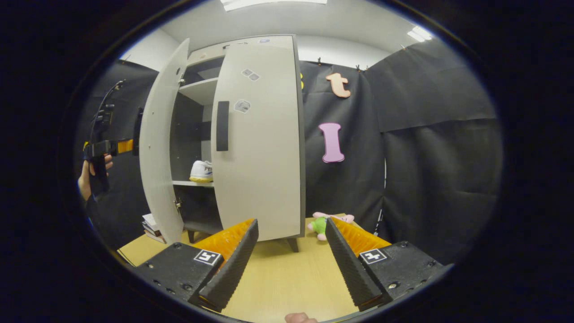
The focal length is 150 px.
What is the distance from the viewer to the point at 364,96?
952 millimetres

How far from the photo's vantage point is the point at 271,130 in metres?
0.393

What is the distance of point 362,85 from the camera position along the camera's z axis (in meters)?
0.957

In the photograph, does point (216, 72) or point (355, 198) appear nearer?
point (216, 72)

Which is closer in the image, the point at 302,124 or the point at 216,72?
the point at 302,124

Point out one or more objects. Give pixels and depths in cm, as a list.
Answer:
- shoe cabinet [251,135]: 37.4 cm
- white shoe [202,171]: 39.3 cm

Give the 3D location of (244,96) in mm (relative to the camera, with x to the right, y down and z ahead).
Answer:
(-124, -224, 354)

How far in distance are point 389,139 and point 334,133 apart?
44.1cm

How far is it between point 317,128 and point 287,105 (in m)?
0.587

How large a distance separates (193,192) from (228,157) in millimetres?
403

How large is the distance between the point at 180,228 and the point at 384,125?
140.0cm

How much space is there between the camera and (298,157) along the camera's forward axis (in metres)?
0.431

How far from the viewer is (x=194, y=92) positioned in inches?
18.26

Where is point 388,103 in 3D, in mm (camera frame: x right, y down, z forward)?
(746, -516, 779)

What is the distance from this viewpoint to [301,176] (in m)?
0.439

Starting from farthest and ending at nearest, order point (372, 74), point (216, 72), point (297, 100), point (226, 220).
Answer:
1. point (372, 74)
2. point (216, 72)
3. point (297, 100)
4. point (226, 220)

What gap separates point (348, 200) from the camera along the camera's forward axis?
985 millimetres

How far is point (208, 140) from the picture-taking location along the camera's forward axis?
671 mm
